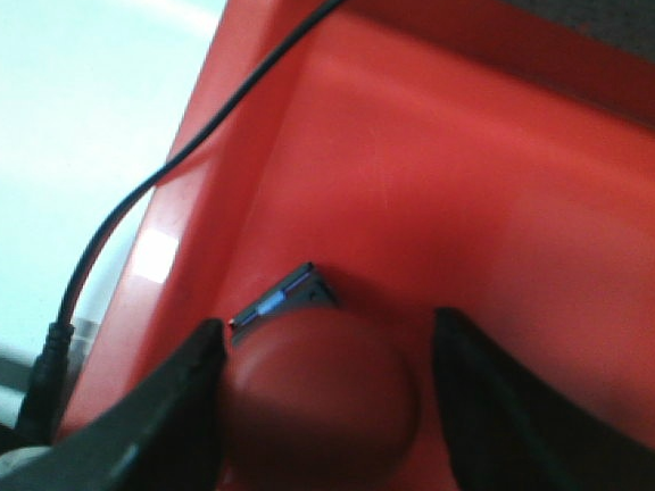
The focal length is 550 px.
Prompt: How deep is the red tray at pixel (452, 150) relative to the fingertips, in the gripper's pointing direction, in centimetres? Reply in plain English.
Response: Only counting the approach direction, the red tray at pixel (452, 150) is forward of the fingertip plane by 8.0 centimetres.

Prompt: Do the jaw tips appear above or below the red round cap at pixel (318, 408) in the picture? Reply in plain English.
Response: The jaw tips appear above the red round cap at pixel (318, 408) in the picture.

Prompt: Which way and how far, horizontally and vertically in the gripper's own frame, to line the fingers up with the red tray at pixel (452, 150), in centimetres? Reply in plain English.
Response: To center the red tray at pixel (452, 150) on the tool axis, the gripper moves 4.0 centimetres to the right and 2.3 centimetres up.

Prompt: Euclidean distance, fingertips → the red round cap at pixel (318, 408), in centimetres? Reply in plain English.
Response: The red round cap at pixel (318, 408) is located 1.9 centimetres from the end effector's fingertips.

